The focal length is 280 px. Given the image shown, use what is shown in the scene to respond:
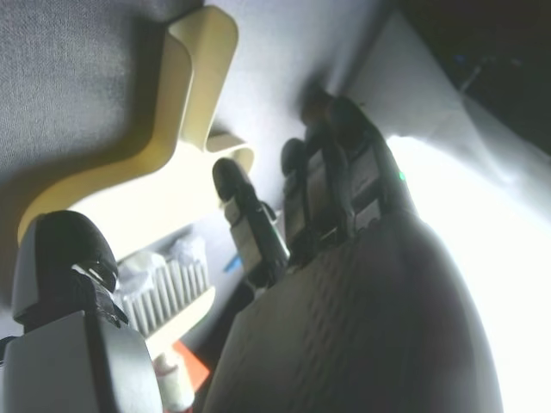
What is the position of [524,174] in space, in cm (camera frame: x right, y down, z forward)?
(26.8, -5.3, 32.7)

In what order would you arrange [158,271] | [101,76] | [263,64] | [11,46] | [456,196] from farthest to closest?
[456,196]
[158,271]
[263,64]
[101,76]
[11,46]

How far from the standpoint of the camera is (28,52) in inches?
3.93

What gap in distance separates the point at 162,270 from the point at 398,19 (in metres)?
0.387

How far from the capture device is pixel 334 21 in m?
0.246

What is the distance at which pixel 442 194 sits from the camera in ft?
1.299

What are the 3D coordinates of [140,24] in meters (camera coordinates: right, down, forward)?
(-0.069, -0.088, 0.126)

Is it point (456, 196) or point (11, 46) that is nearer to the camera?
point (11, 46)

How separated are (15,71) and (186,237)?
0.650 feet

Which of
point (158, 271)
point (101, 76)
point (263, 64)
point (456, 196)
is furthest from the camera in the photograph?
point (456, 196)

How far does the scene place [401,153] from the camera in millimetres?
386

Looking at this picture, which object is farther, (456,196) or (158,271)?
(456,196)

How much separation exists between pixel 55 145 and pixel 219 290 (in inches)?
18.94

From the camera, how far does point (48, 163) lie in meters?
0.135

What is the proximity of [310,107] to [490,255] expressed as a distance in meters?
0.345

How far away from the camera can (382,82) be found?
0.353 meters

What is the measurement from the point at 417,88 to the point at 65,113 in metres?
0.337

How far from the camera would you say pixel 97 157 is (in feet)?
0.505

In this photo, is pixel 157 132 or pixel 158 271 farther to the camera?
pixel 158 271

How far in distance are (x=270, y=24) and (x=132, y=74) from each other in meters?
0.101

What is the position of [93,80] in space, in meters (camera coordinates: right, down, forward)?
(-0.091, -0.063, 0.126)

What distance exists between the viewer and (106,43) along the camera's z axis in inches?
4.70

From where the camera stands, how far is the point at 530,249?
0.386 m
